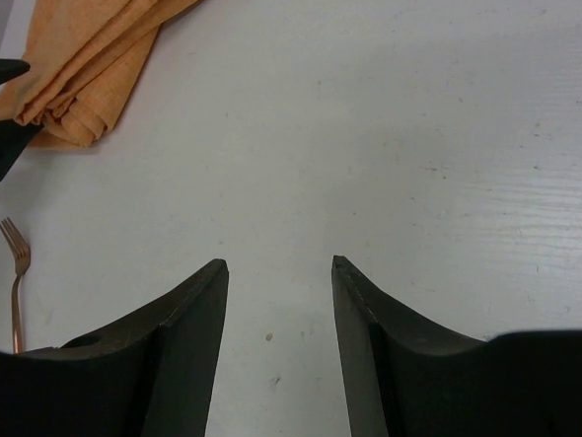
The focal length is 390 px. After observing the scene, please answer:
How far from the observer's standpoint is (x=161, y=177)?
0.327 m

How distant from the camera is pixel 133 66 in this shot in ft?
1.169

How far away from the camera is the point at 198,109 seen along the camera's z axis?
0.319m

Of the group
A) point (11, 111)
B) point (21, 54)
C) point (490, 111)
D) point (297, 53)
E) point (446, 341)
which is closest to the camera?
point (446, 341)

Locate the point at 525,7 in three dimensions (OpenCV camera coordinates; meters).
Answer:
(0.126, -0.114, 0.206)

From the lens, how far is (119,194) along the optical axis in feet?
1.138

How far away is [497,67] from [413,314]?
178 mm

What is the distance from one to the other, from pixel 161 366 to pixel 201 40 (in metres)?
0.316

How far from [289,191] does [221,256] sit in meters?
0.069

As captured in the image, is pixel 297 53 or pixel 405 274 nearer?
pixel 405 274

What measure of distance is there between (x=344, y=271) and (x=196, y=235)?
0.193 metres

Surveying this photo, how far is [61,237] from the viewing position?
38.1 centimetres

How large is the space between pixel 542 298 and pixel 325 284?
0.111 m

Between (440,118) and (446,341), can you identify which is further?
(440,118)

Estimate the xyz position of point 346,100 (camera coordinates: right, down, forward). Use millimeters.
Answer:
(36, -77, 252)

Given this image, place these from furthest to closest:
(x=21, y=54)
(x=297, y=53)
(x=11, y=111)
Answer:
(x=21, y=54) > (x=11, y=111) > (x=297, y=53)

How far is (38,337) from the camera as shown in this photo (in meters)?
0.370

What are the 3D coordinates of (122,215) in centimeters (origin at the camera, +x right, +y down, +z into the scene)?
(-14.7, -0.3, 34.0)

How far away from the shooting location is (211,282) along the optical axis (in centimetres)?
12.1

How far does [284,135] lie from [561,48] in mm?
164

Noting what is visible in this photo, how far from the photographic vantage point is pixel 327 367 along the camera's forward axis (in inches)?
8.78

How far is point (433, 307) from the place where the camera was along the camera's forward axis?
20.1 centimetres

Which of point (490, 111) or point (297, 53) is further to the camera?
point (297, 53)
